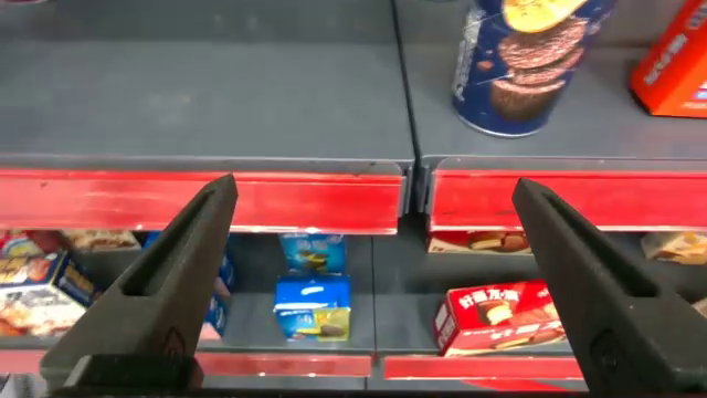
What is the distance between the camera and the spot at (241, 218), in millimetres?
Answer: 230 millimetres
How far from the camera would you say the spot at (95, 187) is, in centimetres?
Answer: 22 centimetres
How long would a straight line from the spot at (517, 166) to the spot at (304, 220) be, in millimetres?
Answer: 133 millimetres
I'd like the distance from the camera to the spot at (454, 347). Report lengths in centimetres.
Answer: 49 centimetres
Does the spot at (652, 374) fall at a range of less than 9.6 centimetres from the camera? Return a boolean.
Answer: true
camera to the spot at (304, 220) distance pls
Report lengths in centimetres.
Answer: 23 centimetres
